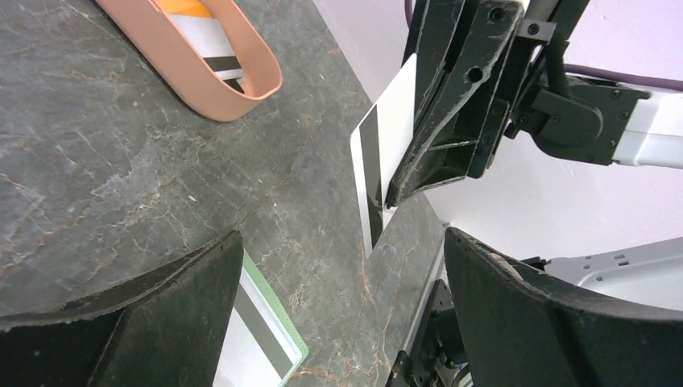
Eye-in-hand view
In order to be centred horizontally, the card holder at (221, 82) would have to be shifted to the right.
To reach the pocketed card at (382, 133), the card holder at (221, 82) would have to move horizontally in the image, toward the right.
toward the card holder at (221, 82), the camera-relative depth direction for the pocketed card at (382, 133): farther
